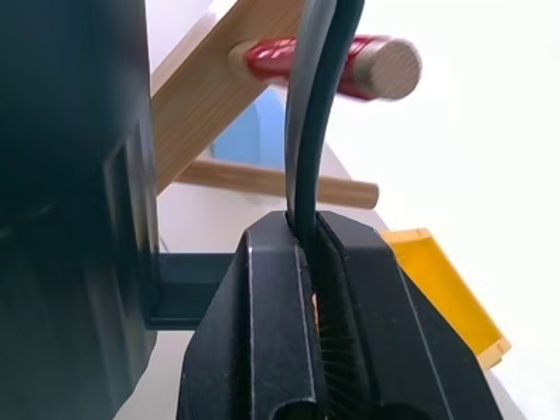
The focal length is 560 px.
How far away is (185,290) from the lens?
0.346ft

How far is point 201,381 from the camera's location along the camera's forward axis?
6.3cm

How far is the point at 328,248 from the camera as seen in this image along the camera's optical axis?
3.23 inches

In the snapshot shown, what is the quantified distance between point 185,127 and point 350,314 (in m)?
0.111

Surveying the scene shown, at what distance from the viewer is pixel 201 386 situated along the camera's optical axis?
0.063 meters

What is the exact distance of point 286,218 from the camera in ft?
0.305

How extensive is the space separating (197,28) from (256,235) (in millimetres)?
91

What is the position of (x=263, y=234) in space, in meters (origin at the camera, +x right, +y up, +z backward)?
(-0.003, -0.004, -0.086)

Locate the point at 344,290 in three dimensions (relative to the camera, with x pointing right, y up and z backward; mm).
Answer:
(8, -10, -73)

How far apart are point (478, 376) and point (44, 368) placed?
6.6 cm

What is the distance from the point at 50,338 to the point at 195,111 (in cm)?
9.4

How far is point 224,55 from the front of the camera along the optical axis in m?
0.155

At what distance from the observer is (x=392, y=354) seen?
6.5 centimetres

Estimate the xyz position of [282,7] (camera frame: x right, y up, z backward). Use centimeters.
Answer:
(0.0, 5.5, -15.0)

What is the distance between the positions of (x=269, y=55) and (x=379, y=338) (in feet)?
0.297

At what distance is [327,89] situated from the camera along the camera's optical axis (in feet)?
0.246

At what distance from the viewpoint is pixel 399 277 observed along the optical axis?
76mm
